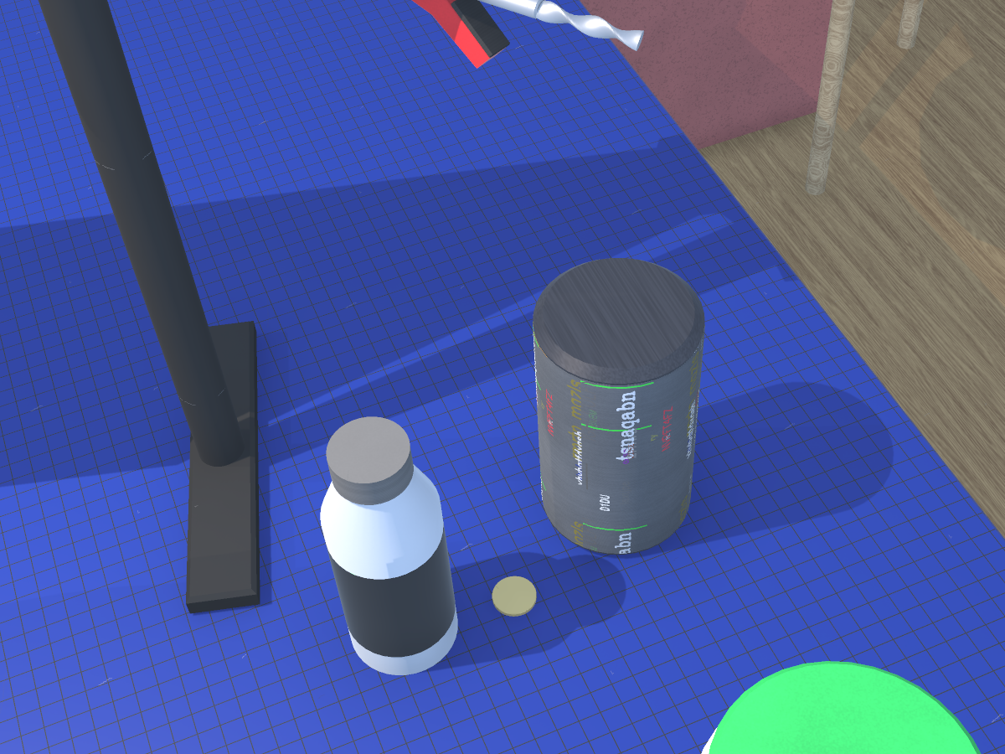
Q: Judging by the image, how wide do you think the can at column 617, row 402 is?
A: Close to 64 millimetres.
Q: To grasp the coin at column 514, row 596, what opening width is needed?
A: Roughly 19 millimetres.
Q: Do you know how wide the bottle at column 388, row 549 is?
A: Maybe 44 millimetres.
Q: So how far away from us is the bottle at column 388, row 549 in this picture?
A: It's about 514 millimetres away.
